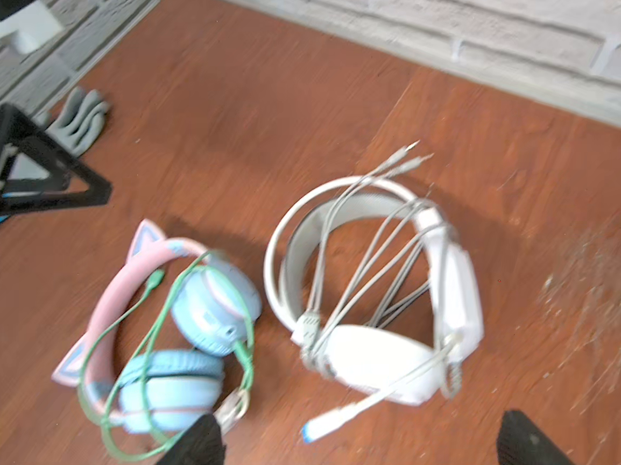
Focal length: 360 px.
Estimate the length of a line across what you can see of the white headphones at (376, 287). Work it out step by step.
True span ≈ 17.6 cm
Opposite edges: (278, 319), (469, 258)
Span in pixels = √((469 - 278)² + (319 - 258)²) = 201 px
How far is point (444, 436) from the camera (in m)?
0.317
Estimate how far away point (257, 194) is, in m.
0.455
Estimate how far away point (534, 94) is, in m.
0.464
